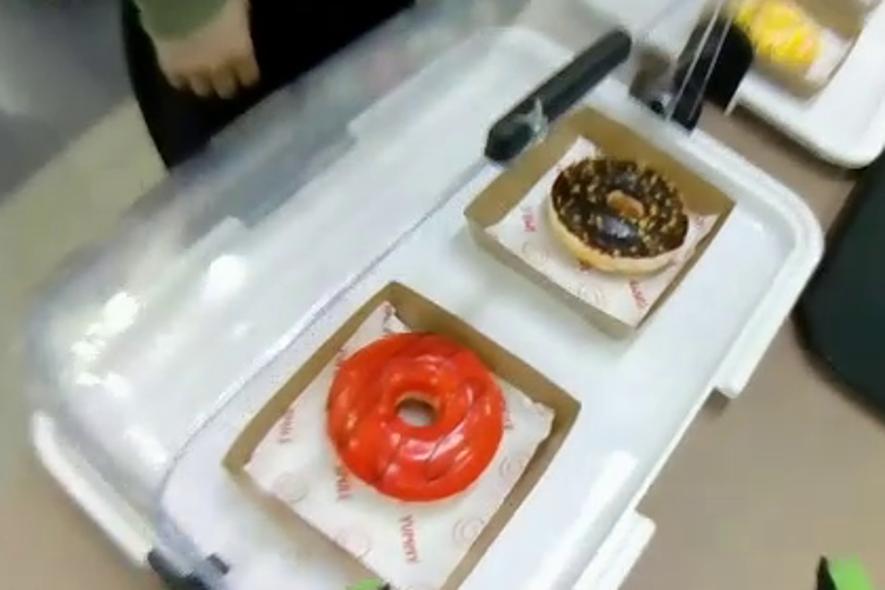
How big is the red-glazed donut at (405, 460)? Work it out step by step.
Physical size: about 9.1 cm
Edges: (327, 417), (502, 417)
Size in the image = 502 - 327 = 175 px
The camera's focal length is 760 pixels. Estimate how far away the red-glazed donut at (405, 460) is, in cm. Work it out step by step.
Depth = focal length * physical size / size in the image = 760 * 9.1 / 175 = 39.5 cm
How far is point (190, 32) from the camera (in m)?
0.583
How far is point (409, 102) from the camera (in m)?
0.516
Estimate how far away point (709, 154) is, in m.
0.548
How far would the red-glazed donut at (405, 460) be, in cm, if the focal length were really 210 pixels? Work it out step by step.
Depth = focal length * physical size / size in the image = 210 * 9.1 / 175 = 10.9 cm
